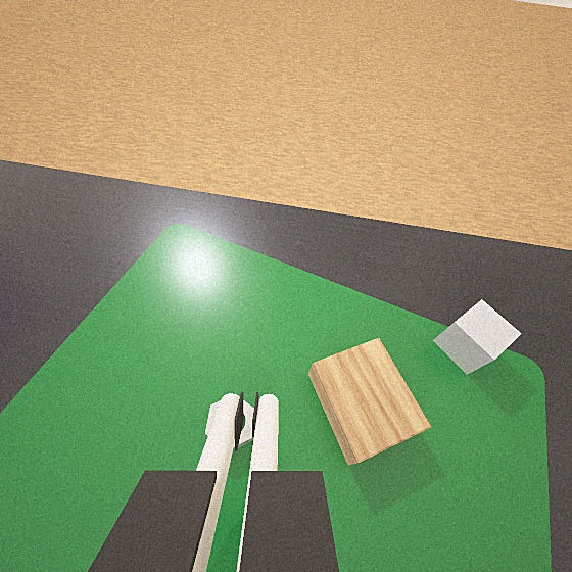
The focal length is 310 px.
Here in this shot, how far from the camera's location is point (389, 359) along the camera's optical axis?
0.617 feet

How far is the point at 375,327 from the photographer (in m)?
0.23

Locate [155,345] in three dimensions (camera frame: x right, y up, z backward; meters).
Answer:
(-0.087, -0.040, -0.207)

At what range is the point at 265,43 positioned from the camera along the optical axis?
2261 mm

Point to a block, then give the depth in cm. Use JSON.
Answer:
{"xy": [366, 400], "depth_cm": 17.4}

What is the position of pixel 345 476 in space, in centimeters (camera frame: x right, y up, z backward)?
(3.3, -10.7, -17.4)

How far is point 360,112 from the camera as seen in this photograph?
1.83 metres

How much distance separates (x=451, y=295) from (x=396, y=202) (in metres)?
1.30

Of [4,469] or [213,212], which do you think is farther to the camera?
[213,212]

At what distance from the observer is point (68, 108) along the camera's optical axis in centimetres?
166.2

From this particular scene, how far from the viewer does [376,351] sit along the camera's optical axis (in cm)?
19.0

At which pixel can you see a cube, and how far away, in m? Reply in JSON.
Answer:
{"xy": [477, 337], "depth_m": 0.193}

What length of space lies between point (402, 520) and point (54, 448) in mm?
193

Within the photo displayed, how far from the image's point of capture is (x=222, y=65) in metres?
2.03

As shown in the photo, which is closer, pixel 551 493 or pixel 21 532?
pixel 21 532

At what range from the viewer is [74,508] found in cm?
15.9

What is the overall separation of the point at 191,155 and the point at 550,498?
1.66 m

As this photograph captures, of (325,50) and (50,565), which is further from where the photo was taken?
(325,50)

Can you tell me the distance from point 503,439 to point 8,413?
0.29 m
